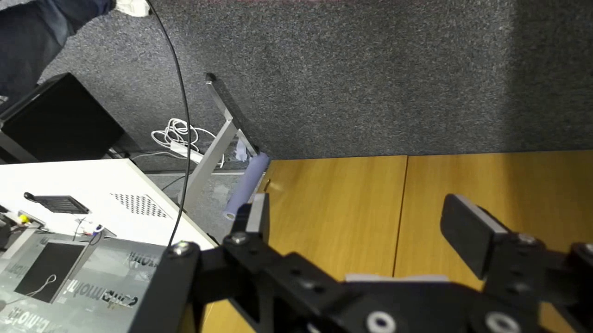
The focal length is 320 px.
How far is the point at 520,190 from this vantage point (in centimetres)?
138.5

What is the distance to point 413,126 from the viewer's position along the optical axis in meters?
1.598

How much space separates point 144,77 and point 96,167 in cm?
78.8

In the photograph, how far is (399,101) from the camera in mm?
1509

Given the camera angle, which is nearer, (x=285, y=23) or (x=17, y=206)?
(x=285, y=23)

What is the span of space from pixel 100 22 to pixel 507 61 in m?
1.983

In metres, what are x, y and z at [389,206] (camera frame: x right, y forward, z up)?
(0.491, 1.586, -0.203)

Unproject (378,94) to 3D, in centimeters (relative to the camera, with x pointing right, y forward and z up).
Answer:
(41.4, 151.6, 34.5)

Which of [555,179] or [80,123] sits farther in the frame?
[80,123]

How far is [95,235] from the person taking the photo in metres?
2.085

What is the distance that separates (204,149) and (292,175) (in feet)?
2.512

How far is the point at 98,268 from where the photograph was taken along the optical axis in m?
2.357

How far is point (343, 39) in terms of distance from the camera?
1.359 m

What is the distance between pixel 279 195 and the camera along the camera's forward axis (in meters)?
1.937

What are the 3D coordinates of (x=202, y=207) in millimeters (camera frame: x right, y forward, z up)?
(-762, 2716, -359)

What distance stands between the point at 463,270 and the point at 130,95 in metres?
2.170

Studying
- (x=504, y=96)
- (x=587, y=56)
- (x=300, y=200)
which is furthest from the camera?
(x=300, y=200)

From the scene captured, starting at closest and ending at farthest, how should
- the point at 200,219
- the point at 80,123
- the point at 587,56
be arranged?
the point at 587,56 → the point at 80,123 → the point at 200,219

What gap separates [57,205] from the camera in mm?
1970

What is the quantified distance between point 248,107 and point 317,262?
95.9 cm

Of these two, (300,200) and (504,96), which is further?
(300,200)

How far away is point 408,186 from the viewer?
63.79 inches

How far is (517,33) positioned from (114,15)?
72.59 inches
